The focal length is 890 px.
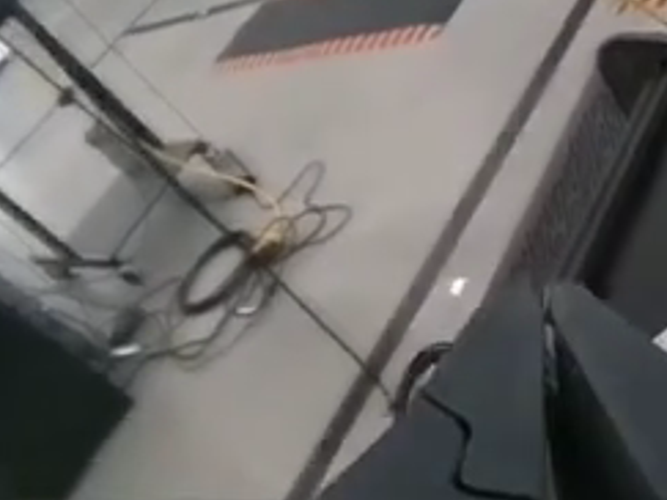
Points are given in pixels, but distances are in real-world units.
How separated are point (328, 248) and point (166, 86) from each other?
1937 mm

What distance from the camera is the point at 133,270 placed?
10.131 ft

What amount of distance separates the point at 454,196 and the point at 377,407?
0.611 metres

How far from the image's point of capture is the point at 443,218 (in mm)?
2240

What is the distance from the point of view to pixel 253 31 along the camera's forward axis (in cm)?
395.7

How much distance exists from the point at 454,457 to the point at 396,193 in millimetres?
2392

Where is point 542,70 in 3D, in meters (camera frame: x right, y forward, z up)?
(0.581, 2.398, 0.500)

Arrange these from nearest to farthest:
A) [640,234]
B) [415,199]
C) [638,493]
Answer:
[638,493] < [640,234] < [415,199]

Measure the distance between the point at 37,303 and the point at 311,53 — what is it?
1443 millimetres

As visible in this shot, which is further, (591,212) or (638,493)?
(591,212)

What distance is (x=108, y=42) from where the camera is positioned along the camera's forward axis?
4.924m

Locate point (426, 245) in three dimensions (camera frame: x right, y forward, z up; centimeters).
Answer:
(23.5, 220.4, 1.2)

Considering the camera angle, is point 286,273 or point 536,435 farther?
point 286,273

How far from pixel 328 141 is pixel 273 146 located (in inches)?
10.79

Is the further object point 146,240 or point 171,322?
point 146,240

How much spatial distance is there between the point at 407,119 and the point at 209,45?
176.2 cm

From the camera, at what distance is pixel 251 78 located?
3.612m

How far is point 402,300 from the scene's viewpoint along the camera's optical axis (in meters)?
2.124

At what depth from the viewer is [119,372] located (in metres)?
2.640

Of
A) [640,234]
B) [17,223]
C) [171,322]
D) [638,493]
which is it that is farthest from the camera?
[17,223]

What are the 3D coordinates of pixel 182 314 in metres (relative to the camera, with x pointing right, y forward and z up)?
(-0.430, 2.712, -0.183)

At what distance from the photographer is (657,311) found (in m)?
0.540

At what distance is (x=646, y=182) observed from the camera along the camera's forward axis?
0.616 m
